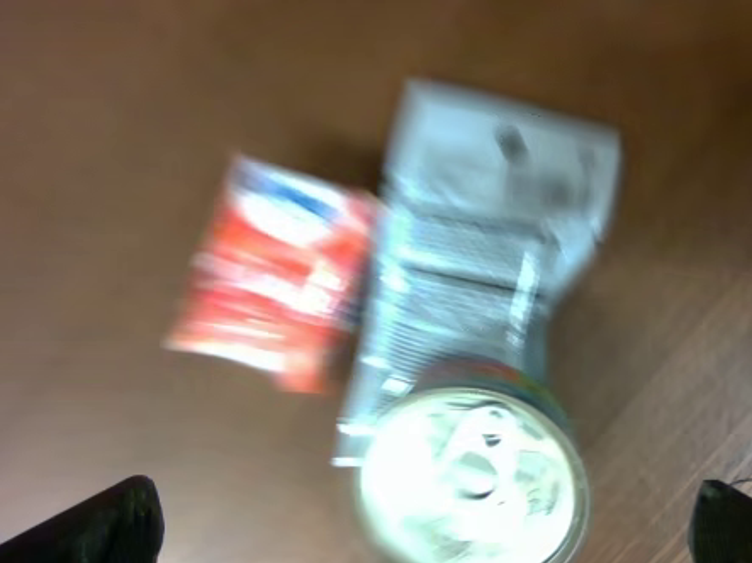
<question>Aligning with the red packet. Lateral correction? Vertical correction in cm? Round it. Reply in plain English.</question>
<answer>Slide 5 cm left and 1 cm up.</answer>
<question>left or right for the tuna can
Reply in plain English.</question>
<answer>I'd say right.</answer>
<question>How far is the red packet in front of your fingers, counting only the gripper's forward direction in cm? Round it. Reply in plain English.</question>
<answer>11 cm forward.</answer>
